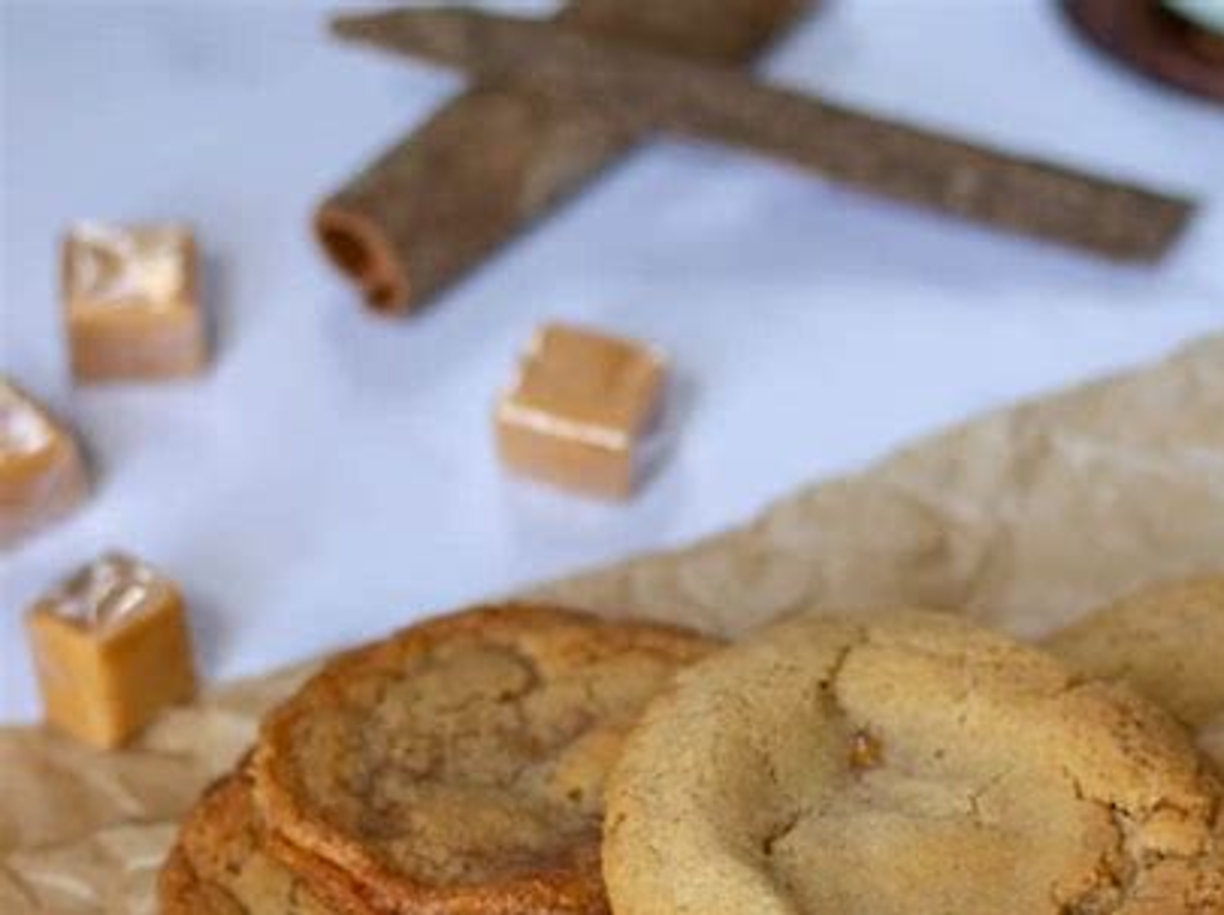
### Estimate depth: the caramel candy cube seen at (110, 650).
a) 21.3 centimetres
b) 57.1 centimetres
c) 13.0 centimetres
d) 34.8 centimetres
b

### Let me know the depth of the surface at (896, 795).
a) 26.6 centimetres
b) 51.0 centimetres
b

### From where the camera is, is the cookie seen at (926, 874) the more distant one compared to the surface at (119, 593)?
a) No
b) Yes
a

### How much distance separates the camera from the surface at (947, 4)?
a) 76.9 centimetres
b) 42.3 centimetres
a

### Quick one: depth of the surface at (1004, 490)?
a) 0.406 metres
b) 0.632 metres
b

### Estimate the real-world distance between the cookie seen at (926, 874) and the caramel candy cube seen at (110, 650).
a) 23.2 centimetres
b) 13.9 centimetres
b

